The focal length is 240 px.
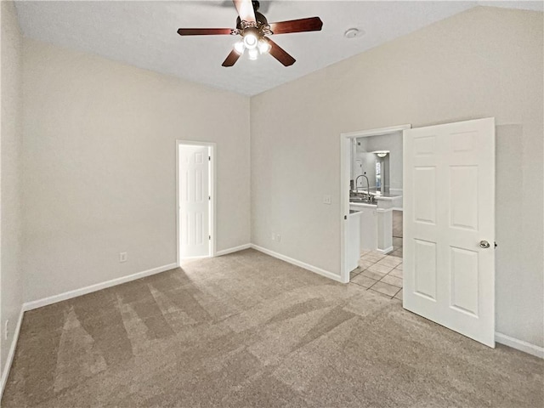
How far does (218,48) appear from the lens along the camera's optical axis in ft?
10.2

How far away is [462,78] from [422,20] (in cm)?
75

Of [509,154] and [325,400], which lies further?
[509,154]

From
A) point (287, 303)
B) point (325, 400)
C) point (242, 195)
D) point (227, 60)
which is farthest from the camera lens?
point (242, 195)

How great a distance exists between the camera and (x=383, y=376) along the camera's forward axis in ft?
6.16

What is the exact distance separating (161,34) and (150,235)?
9.02 ft

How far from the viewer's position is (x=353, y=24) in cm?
258

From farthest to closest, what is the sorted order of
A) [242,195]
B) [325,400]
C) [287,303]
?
1. [242,195]
2. [287,303]
3. [325,400]

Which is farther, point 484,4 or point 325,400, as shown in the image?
point 484,4

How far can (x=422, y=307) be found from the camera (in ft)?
8.73

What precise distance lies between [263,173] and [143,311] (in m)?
3.06

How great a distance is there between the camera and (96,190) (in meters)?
3.32

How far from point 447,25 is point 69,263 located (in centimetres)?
512

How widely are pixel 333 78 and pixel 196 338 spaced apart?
3686 mm

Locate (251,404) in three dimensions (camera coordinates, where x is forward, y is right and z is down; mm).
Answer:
(1649, -141, 1355)

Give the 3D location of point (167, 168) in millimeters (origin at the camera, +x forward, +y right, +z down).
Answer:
(3990, -1705, -578)

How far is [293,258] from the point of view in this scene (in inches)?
169

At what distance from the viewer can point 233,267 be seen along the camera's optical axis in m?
4.16

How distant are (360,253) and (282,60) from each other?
3.86 m

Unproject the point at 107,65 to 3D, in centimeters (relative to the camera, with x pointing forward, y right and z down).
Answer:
(334, -225, -190)

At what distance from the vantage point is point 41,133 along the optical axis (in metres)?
2.90

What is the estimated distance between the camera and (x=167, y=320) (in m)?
2.64

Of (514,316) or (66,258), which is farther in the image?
(66,258)
